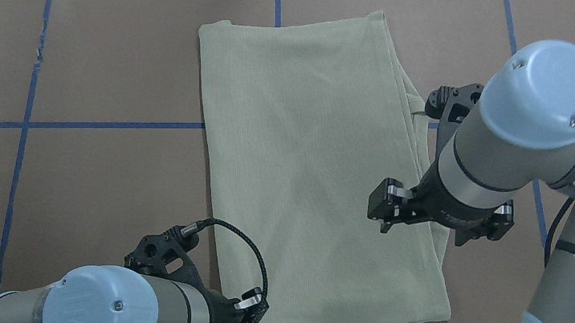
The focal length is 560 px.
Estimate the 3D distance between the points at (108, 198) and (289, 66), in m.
0.36
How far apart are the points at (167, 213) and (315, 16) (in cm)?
42.7
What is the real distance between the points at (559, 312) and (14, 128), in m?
0.82
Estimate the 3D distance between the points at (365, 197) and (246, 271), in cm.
21.9
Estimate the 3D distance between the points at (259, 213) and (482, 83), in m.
0.43
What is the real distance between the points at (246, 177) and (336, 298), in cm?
22.5
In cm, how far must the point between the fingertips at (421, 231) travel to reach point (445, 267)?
16.4
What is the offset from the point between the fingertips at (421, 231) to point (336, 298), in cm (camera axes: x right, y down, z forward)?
-9.4, 10.0, 10.2
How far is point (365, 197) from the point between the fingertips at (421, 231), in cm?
18.1
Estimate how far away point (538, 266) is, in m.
0.82
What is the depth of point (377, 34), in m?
0.94
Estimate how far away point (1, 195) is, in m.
0.85
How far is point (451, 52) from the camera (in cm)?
94.7
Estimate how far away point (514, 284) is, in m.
0.81
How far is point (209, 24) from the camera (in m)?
0.95
